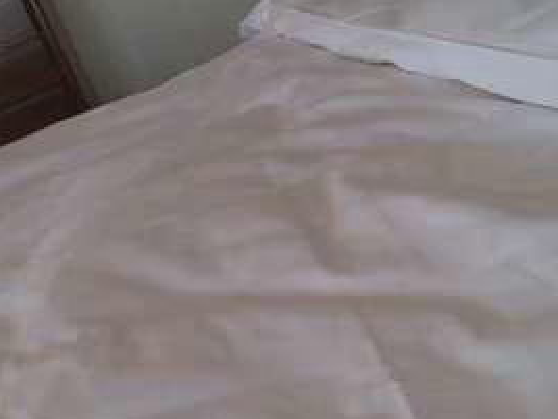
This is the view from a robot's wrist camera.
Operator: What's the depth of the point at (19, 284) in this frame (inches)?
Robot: 30in
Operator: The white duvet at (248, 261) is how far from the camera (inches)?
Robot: 25in
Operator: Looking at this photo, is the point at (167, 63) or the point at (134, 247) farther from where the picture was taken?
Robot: the point at (167, 63)
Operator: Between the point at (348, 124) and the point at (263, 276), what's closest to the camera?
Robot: the point at (263, 276)
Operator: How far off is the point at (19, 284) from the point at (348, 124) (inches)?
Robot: 14in
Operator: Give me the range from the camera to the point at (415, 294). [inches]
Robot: 20in
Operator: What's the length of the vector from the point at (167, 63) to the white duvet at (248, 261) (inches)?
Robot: 113in
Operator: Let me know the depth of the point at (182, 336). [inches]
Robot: 23in
